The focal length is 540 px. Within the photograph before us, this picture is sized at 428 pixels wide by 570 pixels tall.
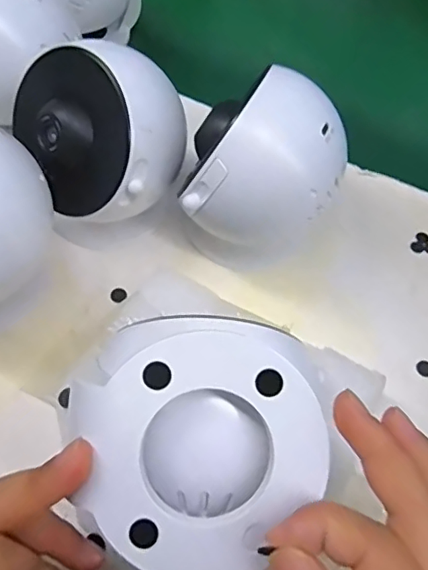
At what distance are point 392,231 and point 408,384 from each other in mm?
114

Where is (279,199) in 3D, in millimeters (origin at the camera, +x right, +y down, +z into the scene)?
(36, -49, 295)

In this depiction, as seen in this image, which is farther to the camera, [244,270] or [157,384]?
[244,270]

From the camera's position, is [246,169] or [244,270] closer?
[246,169]

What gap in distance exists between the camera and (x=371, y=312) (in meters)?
0.359

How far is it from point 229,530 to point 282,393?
5.1 centimetres

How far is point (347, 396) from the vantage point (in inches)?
7.65

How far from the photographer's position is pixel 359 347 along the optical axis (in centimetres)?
34.5

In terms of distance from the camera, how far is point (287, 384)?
197mm

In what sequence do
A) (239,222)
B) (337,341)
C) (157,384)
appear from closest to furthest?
(157,384) → (239,222) → (337,341)

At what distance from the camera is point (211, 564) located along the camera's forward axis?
199 millimetres

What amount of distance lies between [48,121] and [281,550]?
0.798 feet

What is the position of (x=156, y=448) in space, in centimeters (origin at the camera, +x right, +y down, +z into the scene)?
(-2.2, 6.1, 21.3)

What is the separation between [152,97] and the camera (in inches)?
11.46

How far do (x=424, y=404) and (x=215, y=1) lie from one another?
1.042 m

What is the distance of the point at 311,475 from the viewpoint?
200mm

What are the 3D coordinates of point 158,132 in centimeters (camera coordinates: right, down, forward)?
(-3.1, -8.7, 29.7)

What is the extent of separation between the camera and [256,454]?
0.215m

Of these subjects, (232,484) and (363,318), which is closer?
(232,484)

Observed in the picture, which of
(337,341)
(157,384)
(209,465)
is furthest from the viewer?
(337,341)

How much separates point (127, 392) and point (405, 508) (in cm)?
9.9

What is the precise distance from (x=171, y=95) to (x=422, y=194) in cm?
21.2

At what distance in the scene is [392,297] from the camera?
0.365 meters
